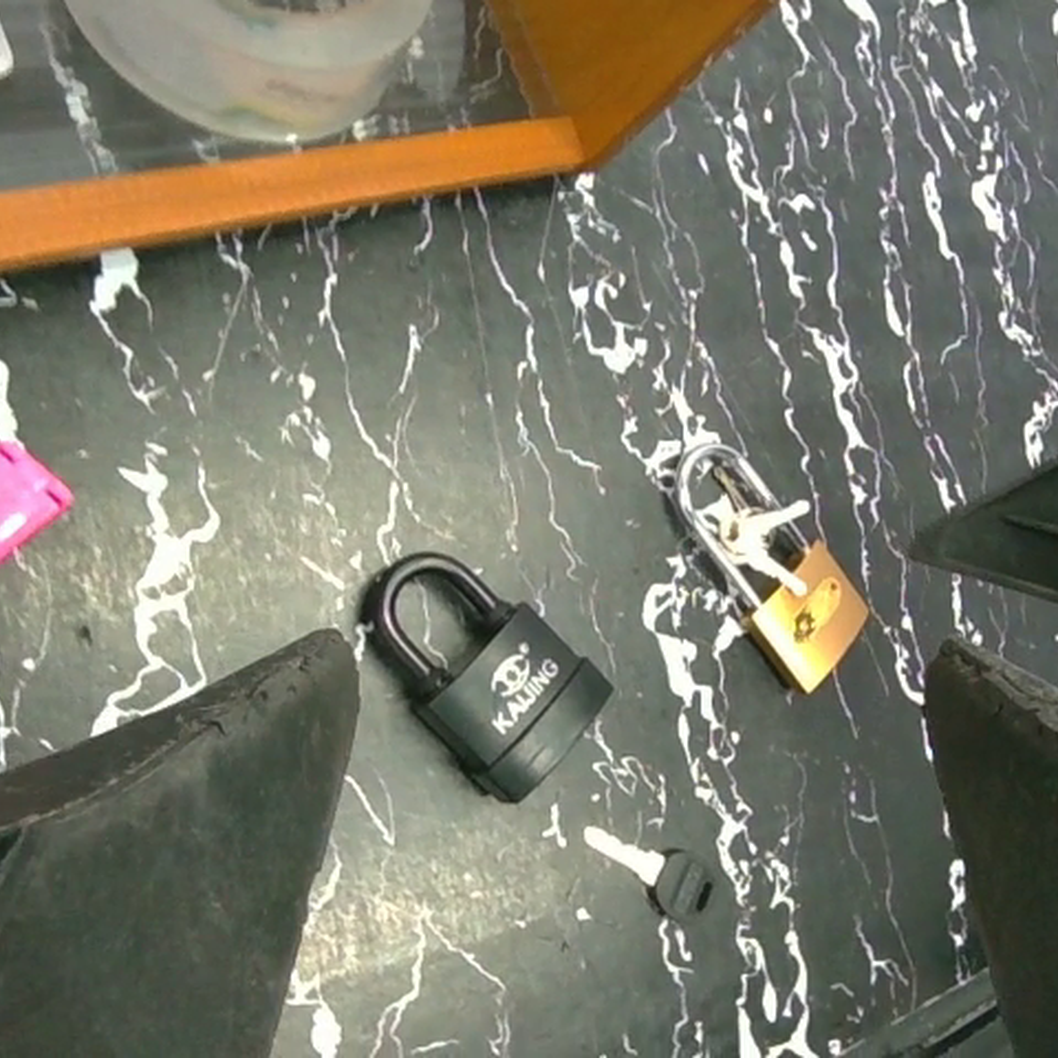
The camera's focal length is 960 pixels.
Which direction, right or left, must x grow across the image so that the black padlock located at (x=510, y=710) gets a smaller x than the brass padlock located at (x=803, y=627)?
right

To narrow the gap between the key located at (x=679, y=882) and the black padlock located at (x=510, y=710) by nudging only the black padlock located at (x=510, y=710), which side of the black padlock located at (x=510, y=710) do you touch, right or left, in the camera's view?
left

